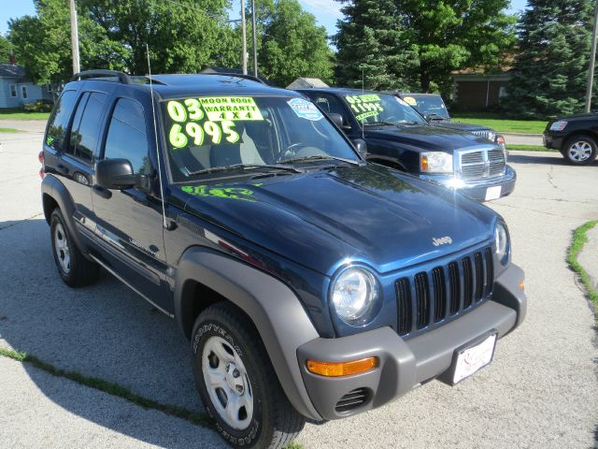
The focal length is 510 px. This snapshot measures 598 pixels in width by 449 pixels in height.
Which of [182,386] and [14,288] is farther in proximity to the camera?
[14,288]

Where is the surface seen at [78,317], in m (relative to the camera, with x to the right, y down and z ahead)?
(-1.86, 0.78, 4.26)

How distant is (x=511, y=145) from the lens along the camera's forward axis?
16234 millimetres

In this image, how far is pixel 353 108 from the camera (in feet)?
25.5

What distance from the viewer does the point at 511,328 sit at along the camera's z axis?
112 inches

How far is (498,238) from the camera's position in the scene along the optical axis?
301cm

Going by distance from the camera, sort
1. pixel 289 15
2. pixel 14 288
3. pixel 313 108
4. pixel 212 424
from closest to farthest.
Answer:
pixel 212 424 < pixel 313 108 < pixel 14 288 < pixel 289 15

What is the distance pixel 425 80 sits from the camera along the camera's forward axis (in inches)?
1464

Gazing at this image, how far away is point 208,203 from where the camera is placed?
9.11 feet

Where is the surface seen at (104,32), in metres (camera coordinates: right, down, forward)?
(-15.91, -15.68, 41.34)

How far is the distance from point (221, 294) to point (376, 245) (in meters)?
0.78

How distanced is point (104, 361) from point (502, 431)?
2605 millimetres

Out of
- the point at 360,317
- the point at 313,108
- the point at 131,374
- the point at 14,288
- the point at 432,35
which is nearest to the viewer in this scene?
the point at 360,317

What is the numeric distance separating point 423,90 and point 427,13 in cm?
522

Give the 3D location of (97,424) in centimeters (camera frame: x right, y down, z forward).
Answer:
(-114, 113, 288)

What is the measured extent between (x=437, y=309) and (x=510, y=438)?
0.88 m

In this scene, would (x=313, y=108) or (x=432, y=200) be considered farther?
(x=313, y=108)

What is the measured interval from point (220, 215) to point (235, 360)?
744 mm

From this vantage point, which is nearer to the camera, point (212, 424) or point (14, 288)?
point (212, 424)

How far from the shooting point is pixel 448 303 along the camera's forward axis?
8.41 feet

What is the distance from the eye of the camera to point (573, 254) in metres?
5.68

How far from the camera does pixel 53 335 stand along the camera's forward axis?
394cm

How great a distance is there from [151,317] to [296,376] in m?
2.44
